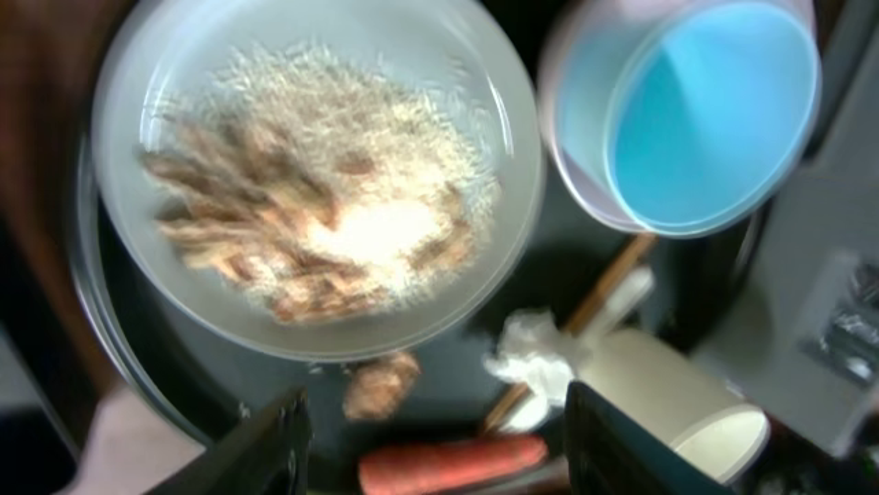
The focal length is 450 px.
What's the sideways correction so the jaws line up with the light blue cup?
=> right by 10.7 centimeters
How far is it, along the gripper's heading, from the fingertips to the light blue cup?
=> 13.0 centimeters
